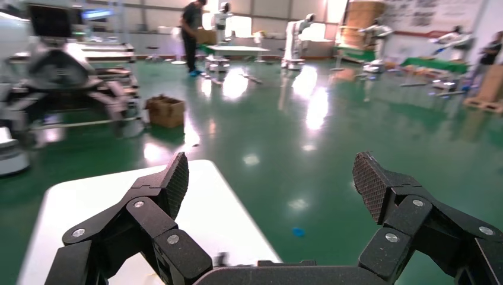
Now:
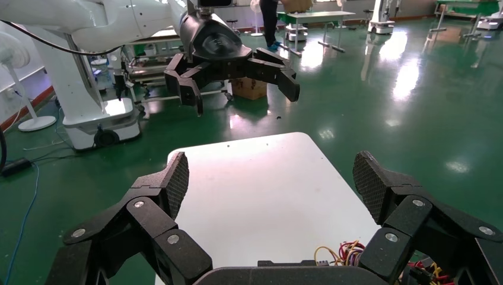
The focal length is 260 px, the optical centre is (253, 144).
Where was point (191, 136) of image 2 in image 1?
[98, 166]
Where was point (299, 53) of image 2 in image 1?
[220, 83]
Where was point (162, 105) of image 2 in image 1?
[63, 133]
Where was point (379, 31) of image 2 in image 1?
[291, 67]
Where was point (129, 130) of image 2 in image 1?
[11, 163]
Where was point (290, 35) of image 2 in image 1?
[211, 66]
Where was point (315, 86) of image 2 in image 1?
[236, 115]
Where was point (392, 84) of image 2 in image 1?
[305, 113]
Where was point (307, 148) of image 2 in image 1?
[210, 175]
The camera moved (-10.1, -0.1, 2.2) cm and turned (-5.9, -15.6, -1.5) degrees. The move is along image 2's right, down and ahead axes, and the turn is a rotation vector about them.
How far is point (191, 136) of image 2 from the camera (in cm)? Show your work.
Same point in image 1: (98, 166)
Lens distortion: small
Corrected for the turn = (98, 166) rotated by (5.9, 15.6, 1.5) degrees = (183, 135)
Disparity in x = 183 - 191 = -8 px, too small to triangulate
Depth ≈ 245.3 cm
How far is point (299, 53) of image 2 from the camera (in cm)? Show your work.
Same point in image 1: (220, 83)
Lens distortion: small
Corrected for the turn = (220, 83) rotated by (5.9, 15.6, 1.5) degrees = (293, 54)
Disparity in x = 293 - 299 = -6 px, too small to triangulate
Depth ≈ 491.9 cm
